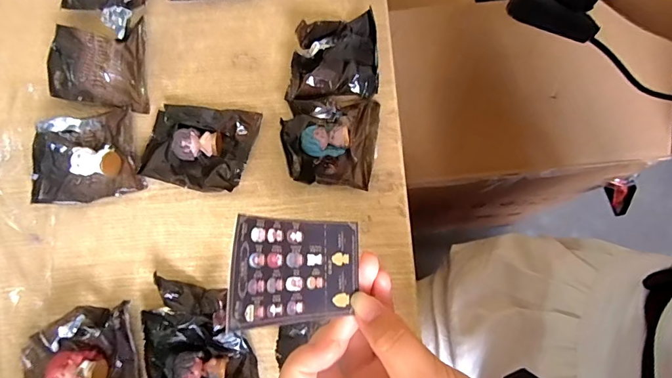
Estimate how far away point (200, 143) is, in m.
0.341
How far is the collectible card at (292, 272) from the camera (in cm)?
18.0
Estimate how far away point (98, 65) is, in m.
0.350
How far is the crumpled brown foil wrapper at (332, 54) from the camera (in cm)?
36.4
